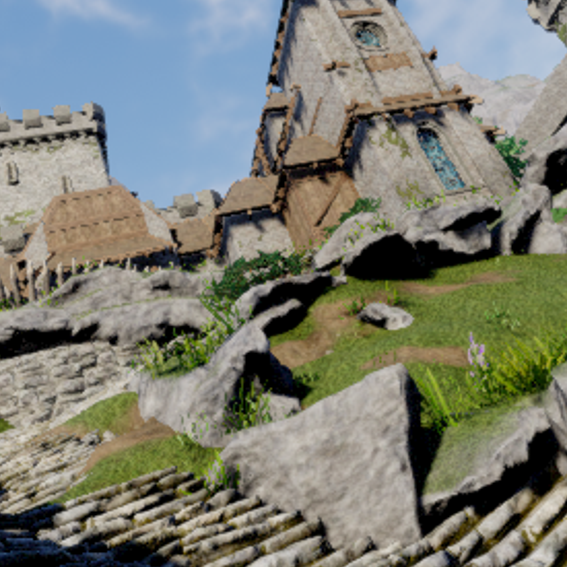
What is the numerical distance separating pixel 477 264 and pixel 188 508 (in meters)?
12.1

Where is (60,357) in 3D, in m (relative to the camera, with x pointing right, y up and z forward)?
(-6.23, -1.98, 19.93)

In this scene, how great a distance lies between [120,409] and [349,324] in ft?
16.2

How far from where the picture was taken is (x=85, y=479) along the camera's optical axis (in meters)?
9.37

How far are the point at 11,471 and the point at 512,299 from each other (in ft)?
32.6

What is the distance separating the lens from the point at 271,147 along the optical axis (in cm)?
4287

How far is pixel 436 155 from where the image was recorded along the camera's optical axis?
3028 centimetres

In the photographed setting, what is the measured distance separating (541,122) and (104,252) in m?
28.2

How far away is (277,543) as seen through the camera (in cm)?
677

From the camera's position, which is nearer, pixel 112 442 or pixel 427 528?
pixel 427 528

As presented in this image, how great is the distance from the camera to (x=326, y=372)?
12.0m

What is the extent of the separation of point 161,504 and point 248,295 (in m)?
6.95

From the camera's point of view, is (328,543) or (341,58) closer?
(328,543)

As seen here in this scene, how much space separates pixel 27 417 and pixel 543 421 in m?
15.3

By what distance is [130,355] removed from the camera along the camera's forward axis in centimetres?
2062

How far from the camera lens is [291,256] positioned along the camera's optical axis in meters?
15.7

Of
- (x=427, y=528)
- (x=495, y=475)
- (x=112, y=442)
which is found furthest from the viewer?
(x=112, y=442)

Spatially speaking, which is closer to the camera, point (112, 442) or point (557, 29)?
point (112, 442)

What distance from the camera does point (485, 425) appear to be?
7.17 metres

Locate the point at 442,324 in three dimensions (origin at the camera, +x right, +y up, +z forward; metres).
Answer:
(3.22, -0.77, 13.06)

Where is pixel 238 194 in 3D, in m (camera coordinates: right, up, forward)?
(-2.25, 4.86, 35.06)

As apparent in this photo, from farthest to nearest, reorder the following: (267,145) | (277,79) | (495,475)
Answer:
1. (267,145)
2. (277,79)
3. (495,475)

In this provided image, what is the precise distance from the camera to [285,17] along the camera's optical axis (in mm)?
34691
